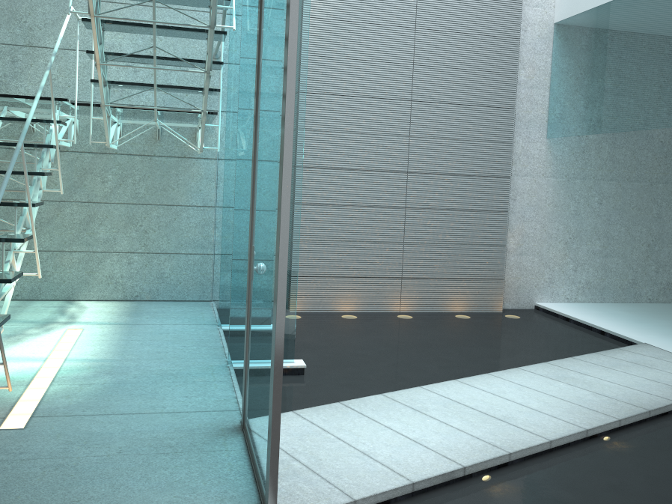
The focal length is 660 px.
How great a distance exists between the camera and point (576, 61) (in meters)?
5.80

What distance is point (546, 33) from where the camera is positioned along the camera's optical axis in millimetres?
6135

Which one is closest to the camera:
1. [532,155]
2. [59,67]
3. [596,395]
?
[596,395]

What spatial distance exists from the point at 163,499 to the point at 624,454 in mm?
1998

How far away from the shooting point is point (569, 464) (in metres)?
2.87

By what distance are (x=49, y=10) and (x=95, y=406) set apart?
3495 mm

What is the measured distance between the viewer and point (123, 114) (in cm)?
505

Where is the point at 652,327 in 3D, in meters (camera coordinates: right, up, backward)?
(2.60, -0.62, -5.53)

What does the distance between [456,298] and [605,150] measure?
2.10 m

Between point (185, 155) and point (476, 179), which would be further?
point (476, 179)

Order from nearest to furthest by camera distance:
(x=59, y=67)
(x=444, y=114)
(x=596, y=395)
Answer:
(x=596, y=395), (x=59, y=67), (x=444, y=114)

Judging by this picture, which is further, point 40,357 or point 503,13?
point 503,13

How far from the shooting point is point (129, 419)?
2.96 meters

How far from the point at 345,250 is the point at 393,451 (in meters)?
3.09

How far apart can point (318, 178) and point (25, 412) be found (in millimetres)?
3194

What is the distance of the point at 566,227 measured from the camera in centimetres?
642

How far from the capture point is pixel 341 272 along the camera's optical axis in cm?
576

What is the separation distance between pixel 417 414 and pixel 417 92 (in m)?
3.33

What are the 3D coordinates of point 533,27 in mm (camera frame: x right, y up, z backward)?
(1837, 2091, -6098)

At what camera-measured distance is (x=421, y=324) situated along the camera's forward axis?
216 inches

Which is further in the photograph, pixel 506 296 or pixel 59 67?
pixel 506 296

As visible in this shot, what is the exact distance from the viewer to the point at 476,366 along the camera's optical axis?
4304mm

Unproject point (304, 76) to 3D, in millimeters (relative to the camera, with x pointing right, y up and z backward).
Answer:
(-183, 1009, -3773)
